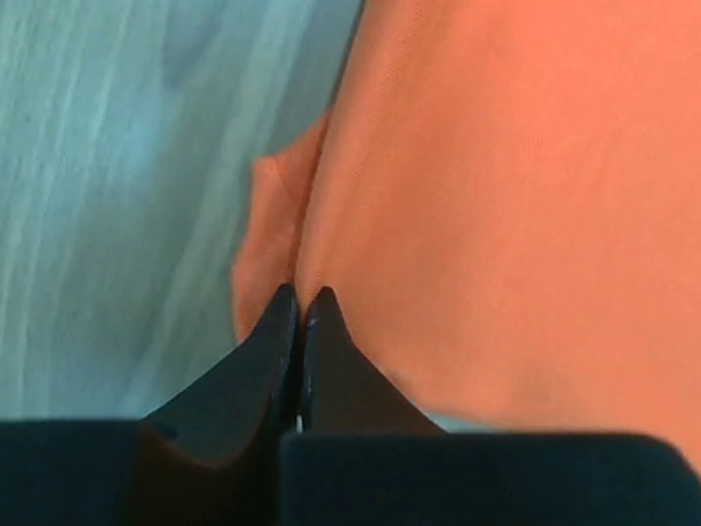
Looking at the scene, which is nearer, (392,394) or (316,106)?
(392,394)

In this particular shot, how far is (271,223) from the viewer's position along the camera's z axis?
158 mm

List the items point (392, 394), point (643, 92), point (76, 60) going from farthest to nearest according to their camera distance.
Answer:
point (643, 92) > point (76, 60) > point (392, 394)

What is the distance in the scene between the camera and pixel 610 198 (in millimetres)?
170

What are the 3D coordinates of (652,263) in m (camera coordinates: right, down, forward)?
(0.076, 0.000, 0.175)

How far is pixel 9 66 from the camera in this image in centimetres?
14.2

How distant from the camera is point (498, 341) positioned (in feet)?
0.565

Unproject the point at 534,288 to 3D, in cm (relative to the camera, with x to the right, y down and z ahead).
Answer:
(4.5, 0.6, 17.1)

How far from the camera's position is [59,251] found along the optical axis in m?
0.153

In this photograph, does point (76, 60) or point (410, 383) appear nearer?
point (76, 60)

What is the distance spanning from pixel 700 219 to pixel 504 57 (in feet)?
0.216

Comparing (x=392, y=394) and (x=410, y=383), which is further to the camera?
(x=410, y=383)

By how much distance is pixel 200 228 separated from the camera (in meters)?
0.157

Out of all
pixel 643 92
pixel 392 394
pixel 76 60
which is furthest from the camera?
pixel 643 92

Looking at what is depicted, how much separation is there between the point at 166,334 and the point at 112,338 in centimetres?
1.2

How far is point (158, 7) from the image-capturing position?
0.145 meters

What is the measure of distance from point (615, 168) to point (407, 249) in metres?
0.055

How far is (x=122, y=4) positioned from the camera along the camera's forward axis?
0.144 metres

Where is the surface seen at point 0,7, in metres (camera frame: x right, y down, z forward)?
(-0.074, -0.054, 0.140)

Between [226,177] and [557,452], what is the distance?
131 millimetres

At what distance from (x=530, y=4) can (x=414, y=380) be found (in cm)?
9.3

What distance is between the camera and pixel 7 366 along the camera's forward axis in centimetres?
15.6

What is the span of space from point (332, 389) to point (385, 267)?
0.252 ft
